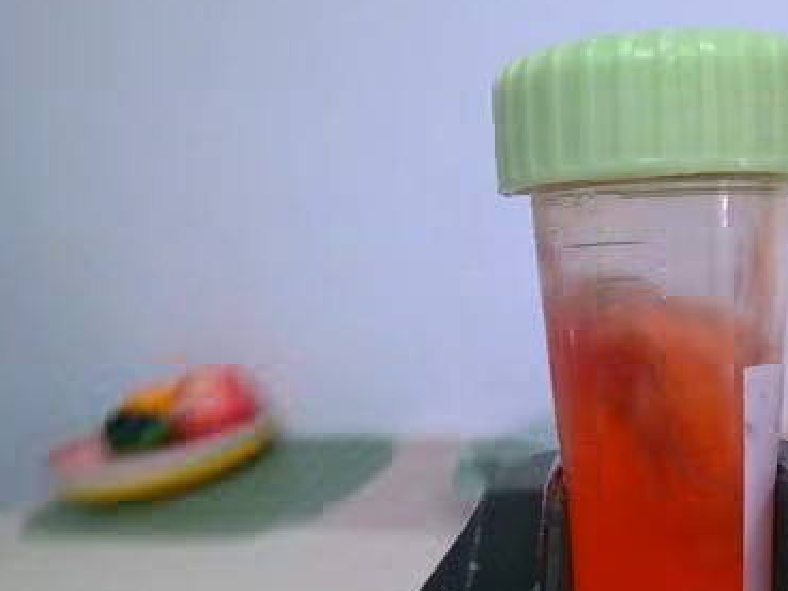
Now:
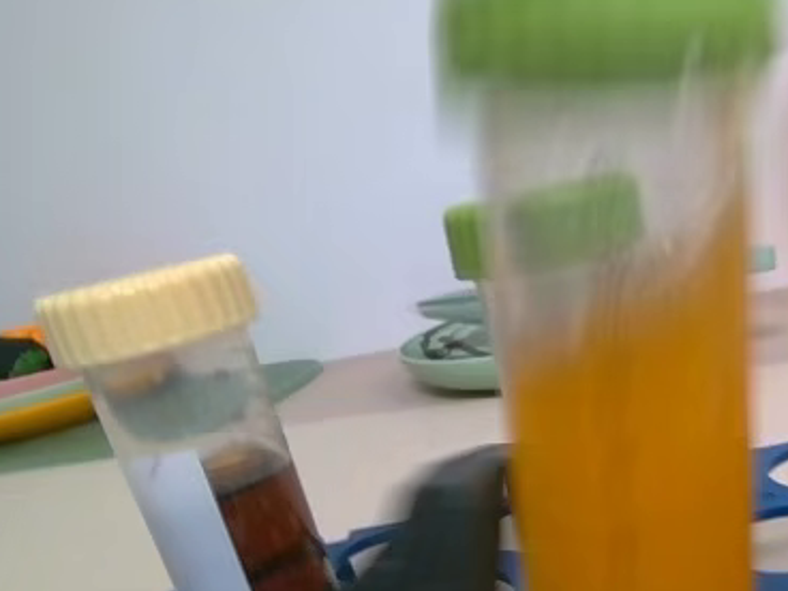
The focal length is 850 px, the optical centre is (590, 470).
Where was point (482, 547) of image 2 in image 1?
on the gripper
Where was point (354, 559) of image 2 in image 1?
out of view
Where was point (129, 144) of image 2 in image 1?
[244, 245]
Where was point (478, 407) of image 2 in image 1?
hidden
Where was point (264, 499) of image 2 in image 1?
out of view
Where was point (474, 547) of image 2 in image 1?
on the gripper
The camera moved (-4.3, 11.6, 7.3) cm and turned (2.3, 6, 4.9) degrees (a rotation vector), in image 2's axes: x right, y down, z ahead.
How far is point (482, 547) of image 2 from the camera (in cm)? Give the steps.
Match in image 1: it moves with the camera, so can't triangulate
Depth: about 9.6 cm
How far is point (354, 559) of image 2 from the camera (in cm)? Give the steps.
Match in image 1: out of view, so can't triangulate
Depth: about 21.8 cm
